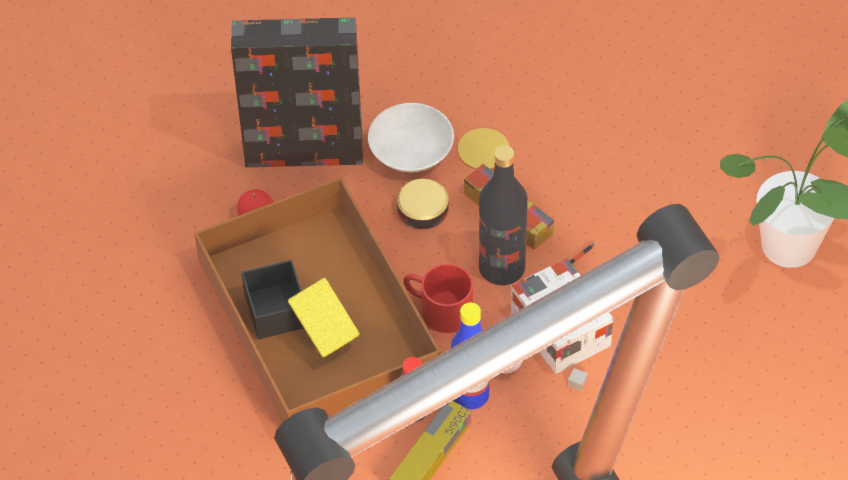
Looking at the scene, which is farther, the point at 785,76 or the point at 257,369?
the point at 785,76

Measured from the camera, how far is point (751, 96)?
4.16 metres

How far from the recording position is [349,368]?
3841mm

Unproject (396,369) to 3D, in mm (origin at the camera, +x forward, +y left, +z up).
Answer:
(3753, 43, -200)

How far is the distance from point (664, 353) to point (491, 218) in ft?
1.16

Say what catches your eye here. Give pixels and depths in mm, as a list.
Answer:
- bin (272, 298): 3918 mm
- bowl (410, 137): 4111 mm

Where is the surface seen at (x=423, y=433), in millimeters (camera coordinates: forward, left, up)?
(3729, 1, -298)

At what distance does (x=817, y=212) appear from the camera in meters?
3.73

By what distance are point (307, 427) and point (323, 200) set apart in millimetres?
969

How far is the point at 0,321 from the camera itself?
3907 millimetres

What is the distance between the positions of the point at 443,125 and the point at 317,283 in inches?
16.95

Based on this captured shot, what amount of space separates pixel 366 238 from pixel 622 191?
442 mm

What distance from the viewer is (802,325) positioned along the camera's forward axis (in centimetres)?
388.0

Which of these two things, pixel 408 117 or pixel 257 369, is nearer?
pixel 257 369

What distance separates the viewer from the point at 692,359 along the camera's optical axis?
3.85 m

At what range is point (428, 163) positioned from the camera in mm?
4073

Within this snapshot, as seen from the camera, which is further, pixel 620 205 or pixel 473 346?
pixel 620 205

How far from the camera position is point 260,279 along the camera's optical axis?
153.82 inches
